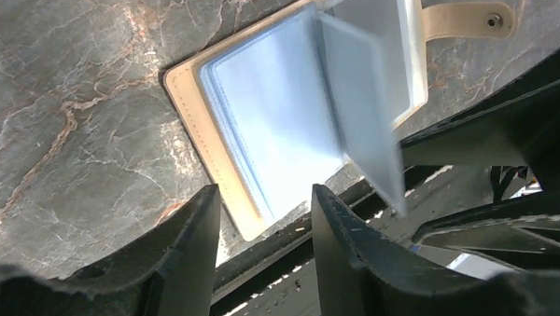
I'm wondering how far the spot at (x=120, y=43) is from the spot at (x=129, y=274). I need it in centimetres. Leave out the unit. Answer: 11.1
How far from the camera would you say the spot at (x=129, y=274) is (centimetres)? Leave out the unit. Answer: 7.2
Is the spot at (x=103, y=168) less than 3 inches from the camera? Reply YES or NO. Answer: NO
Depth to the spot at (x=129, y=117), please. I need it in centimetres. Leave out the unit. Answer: 16.6
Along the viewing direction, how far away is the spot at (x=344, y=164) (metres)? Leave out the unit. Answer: 0.250
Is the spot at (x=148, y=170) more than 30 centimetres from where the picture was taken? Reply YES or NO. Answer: NO
